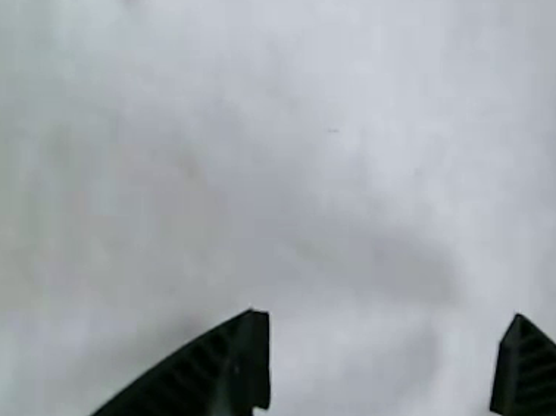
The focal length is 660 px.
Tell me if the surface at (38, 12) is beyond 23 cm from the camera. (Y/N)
N
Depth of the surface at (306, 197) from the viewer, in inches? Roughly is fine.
It's 5 in away.
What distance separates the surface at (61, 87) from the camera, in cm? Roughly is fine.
Close to 14 cm.
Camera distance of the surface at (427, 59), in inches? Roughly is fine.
The surface at (427, 59) sits about 5 in away.
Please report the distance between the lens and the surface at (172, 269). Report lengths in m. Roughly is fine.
0.14 m from the camera.
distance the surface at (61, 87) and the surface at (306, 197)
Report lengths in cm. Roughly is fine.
My estimate is 6 cm.
